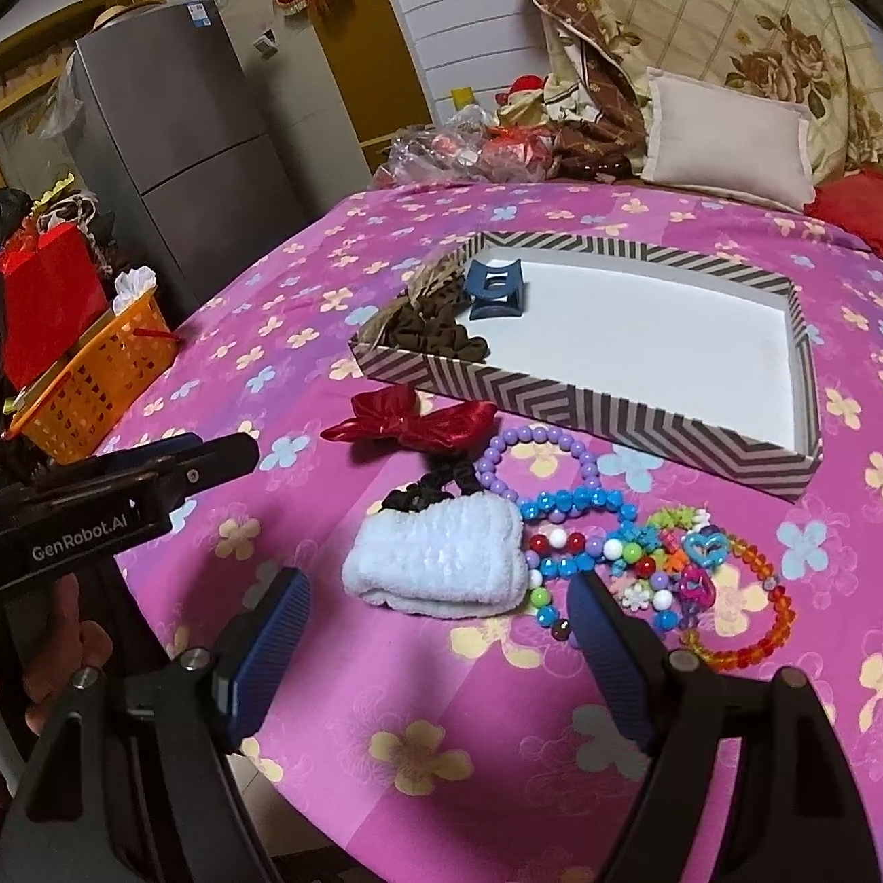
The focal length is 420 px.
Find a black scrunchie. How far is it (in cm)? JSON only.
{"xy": [425, 492], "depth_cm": 21.7}
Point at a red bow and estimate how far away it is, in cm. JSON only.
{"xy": [384, 412], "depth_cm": 27.0}
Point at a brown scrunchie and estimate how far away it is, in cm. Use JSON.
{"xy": [428, 326], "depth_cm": 31.7}
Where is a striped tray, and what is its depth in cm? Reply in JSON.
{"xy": [776, 470], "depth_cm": 16.1}
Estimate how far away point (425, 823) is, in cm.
12.8
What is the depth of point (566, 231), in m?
0.45
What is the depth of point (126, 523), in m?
0.10
